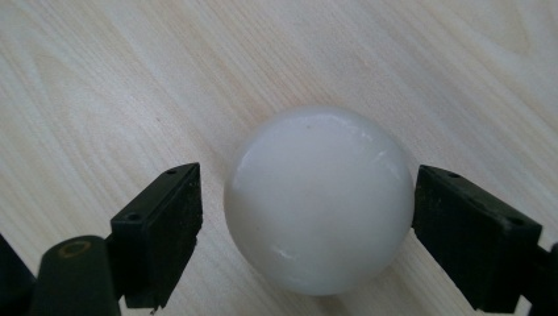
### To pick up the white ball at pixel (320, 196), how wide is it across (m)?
roughly 0.063 m

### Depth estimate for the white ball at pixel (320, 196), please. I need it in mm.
roughly 92 mm

